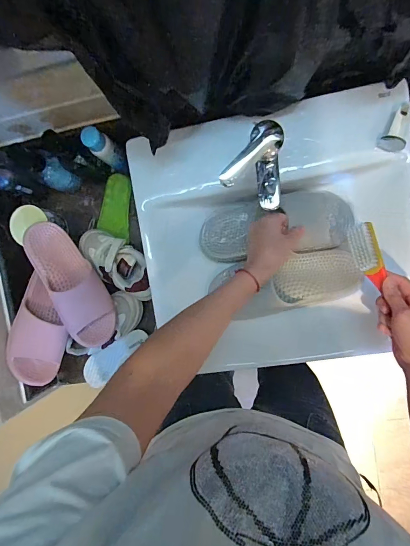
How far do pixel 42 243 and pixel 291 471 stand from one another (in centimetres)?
55.7

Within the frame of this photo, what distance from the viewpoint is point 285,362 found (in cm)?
57.3

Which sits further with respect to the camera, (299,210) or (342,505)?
(299,210)

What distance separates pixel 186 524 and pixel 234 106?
52.1 centimetres

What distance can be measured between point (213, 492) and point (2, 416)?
1.717 feet

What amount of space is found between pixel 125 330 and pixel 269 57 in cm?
52.2

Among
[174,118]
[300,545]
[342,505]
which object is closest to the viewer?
[300,545]

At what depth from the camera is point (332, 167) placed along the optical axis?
55.6cm

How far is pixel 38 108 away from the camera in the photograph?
21.25 inches

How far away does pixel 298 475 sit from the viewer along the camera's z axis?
25.4 centimetres

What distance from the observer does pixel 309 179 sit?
22.54 inches

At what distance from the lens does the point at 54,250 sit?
0.62 metres

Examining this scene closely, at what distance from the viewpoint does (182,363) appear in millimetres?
381

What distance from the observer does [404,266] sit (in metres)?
0.54

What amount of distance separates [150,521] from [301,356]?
40.5 cm

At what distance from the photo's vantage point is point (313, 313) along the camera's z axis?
568 mm

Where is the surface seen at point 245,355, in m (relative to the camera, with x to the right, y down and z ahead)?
(0.072, 0.148, 0.586)

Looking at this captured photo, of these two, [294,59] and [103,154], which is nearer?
[294,59]

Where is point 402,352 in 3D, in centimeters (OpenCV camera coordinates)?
(24.8, 10.0, 41.1)

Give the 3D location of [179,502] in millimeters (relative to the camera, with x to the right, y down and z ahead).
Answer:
(-18, 167, 230)

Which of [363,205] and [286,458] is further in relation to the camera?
[363,205]

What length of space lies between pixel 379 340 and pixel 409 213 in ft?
0.67

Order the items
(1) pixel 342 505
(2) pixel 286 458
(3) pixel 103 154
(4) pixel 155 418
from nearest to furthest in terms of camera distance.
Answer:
(1) pixel 342 505 < (2) pixel 286 458 < (4) pixel 155 418 < (3) pixel 103 154
